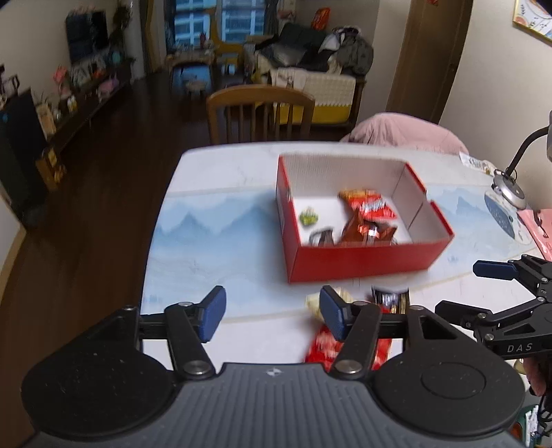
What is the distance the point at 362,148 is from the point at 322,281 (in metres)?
0.486

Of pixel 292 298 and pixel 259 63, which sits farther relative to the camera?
pixel 259 63

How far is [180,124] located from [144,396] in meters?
2.695

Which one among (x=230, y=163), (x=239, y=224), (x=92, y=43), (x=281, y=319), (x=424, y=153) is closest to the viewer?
(x=281, y=319)

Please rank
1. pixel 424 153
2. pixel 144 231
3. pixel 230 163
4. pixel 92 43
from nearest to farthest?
pixel 230 163, pixel 424 153, pixel 144 231, pixel 92 43

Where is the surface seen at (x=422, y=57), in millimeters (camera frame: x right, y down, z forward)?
(1453, -1667, 1756)

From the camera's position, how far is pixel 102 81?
252.3 cm

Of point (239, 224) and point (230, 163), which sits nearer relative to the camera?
point (239, 224)

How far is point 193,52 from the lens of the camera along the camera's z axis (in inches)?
111.96

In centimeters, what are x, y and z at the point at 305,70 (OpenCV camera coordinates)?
(27.8, -132.0, 183.4)

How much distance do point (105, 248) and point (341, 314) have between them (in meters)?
1.594

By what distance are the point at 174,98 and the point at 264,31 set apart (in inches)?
98.04

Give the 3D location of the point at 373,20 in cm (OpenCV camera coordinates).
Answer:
(86.5, -178.6, 152.5)

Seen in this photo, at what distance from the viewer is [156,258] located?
43.3cm

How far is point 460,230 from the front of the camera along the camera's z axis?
52.9cm

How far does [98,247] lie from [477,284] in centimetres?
175.2

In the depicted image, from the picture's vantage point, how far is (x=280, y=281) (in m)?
0.422

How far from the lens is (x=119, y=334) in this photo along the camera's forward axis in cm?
7.6

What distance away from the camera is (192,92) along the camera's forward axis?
293.9 centimetres

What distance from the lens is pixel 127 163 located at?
6.153 feet

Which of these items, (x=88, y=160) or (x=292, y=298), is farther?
(x=88, y=160)

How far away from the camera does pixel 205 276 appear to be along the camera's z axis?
1.372 feet

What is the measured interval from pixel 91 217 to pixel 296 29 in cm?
367.2
